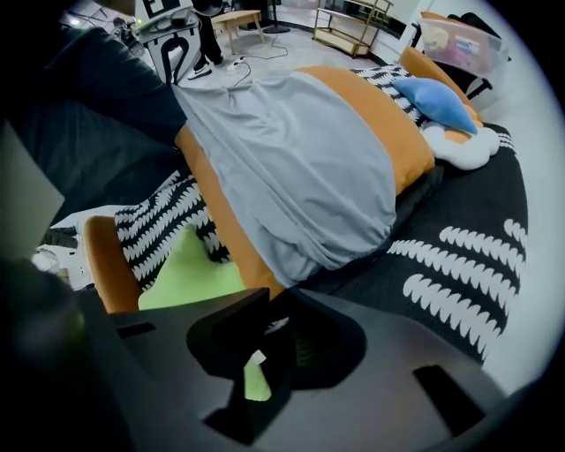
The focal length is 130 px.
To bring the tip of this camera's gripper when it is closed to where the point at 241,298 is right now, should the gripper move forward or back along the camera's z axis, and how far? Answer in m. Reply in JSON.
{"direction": "back", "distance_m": 0.031}

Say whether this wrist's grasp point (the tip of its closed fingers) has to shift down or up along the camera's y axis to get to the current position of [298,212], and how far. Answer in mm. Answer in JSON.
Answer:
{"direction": "up", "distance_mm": 66}

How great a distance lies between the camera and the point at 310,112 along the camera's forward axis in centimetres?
14.7

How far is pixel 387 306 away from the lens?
0.16 metres

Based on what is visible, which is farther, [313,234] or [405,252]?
[405,252]

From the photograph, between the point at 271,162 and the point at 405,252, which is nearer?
the point at 271,162

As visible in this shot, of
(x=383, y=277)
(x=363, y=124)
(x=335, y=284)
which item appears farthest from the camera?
(x=335, y=284)

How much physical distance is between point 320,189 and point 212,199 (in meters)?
0.17

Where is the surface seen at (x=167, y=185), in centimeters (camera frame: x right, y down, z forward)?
(-32.0, -10.6, 29.4)

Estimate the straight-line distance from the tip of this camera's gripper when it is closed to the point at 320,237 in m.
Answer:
0.08

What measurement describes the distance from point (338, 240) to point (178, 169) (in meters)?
0.41

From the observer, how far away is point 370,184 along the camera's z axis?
15.1 centimetres

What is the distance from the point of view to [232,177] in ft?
0.52

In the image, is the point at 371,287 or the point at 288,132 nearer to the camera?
the point at 288,132

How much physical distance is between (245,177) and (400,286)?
29.6 cm

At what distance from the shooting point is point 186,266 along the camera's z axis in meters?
0.21

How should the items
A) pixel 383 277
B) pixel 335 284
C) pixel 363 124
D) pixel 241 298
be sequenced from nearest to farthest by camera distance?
pixel 241 298 < pixel 363 124 < pixel 383 277 < pixel 335 284

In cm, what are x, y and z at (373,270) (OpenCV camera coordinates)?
(19.1, 9.8, 24.1)

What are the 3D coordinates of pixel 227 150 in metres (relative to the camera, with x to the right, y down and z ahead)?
(-0.076, -0.101, 0.162)

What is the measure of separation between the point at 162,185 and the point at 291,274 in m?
0.41

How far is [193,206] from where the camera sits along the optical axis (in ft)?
0.97

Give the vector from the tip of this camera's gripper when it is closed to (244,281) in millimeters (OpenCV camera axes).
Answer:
(-54, 37, 89)

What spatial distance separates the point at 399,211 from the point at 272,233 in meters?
0.34

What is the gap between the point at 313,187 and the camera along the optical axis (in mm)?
145

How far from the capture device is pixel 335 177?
0.484 feet

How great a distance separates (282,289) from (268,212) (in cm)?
12.0

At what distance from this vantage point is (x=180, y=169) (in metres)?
0.29
